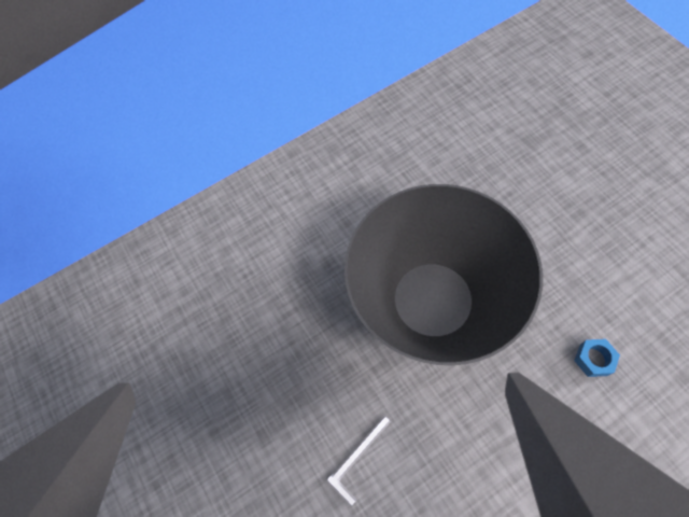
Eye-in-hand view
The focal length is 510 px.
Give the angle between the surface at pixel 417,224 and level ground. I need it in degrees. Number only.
61
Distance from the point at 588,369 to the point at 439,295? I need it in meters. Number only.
0.076
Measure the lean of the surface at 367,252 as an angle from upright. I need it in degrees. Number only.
27
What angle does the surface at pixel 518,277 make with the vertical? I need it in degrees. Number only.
27
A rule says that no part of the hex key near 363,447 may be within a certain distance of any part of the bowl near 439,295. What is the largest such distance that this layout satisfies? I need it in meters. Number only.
0.037
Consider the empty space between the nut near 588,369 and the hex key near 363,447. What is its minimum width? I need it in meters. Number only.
0.094
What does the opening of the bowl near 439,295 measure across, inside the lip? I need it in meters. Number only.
0.082
